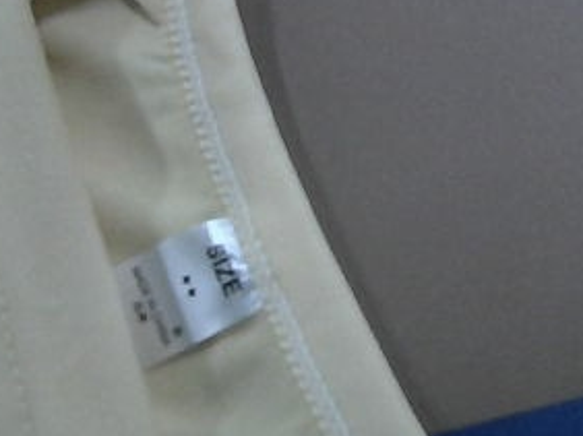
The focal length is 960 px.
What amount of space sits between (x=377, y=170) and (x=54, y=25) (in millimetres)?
78

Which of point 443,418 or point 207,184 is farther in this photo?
point 207,184

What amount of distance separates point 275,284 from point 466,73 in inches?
2.18

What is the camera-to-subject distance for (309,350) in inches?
7.10

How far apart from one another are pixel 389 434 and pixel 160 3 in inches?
4.00

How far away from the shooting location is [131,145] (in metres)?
0.20

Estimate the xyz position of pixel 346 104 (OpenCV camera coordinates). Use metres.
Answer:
(0.011, -0.023, 0.191)

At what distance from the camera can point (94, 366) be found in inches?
7.31

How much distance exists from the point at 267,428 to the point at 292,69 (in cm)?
7.1

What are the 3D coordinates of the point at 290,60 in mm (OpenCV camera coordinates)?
(0, -32, 196)

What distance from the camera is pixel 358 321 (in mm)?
179

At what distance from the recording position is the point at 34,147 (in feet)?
0.65

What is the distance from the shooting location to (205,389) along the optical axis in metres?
0.18

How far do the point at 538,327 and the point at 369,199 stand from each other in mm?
41

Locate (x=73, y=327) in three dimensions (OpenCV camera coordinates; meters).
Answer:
(-0.040, 0.020, 0.189)

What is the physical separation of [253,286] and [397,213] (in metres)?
0.03

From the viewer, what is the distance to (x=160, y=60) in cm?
20.3

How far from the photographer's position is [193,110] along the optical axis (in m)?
0.20

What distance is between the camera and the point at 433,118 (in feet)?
0.61

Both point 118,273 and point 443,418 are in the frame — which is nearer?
point 443,418
